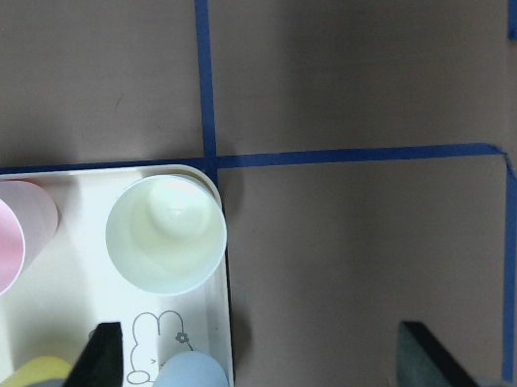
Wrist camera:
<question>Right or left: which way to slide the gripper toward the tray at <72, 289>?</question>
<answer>Left</answer>
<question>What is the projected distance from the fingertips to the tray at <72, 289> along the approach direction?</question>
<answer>0.202 meters</answer>
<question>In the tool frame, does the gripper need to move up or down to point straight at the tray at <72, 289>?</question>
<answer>Down</answer>
